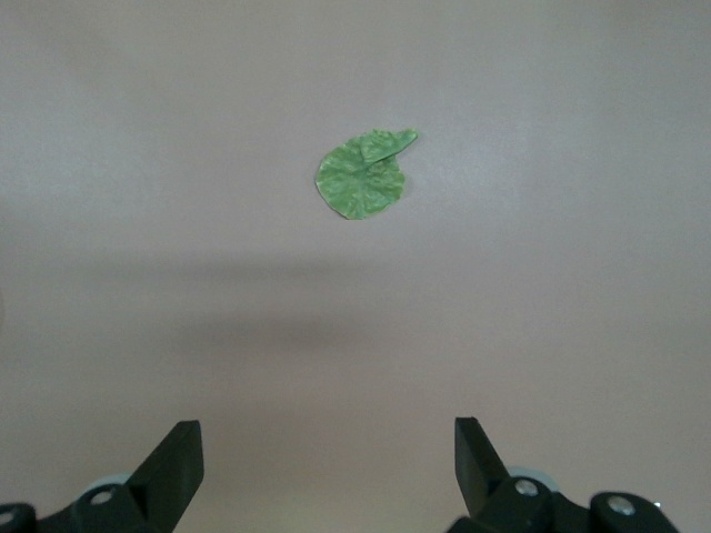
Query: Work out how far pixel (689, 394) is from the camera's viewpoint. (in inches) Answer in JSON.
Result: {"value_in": 23.9}
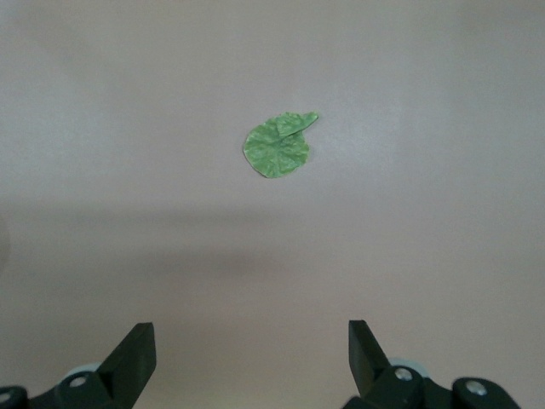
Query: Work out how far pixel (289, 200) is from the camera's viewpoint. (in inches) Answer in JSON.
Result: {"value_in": 24.2}
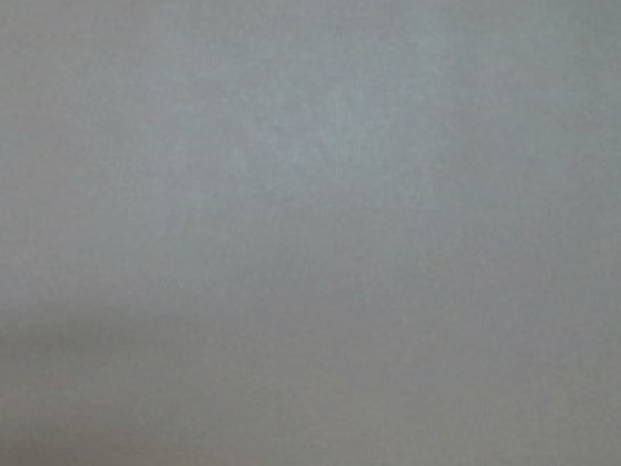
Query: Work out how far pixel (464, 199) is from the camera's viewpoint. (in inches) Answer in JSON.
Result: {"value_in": 24.9}
